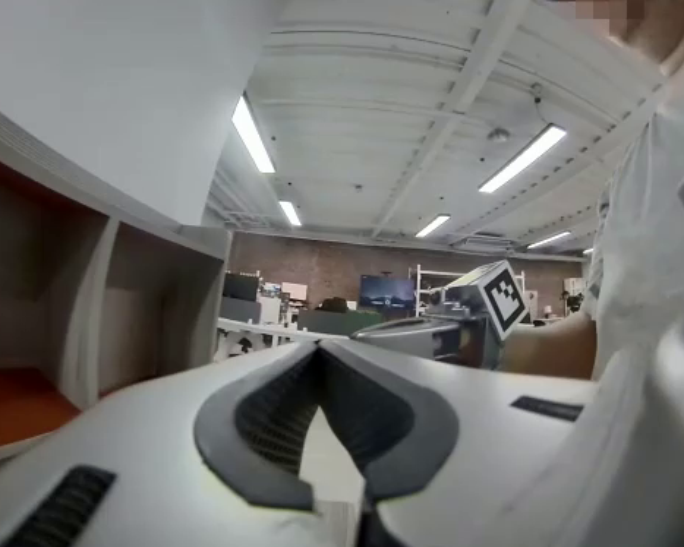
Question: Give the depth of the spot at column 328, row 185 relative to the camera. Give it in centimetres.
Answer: roughly 335.0 centimetres

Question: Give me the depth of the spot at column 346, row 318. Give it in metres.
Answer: roughly 2.489 metres

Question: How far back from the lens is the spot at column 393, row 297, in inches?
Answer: roughly 183.3 inches

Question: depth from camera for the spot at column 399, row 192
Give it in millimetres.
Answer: roughly 3160 millimetres

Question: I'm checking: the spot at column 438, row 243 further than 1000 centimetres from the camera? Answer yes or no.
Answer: no

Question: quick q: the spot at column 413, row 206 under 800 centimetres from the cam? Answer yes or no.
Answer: yes

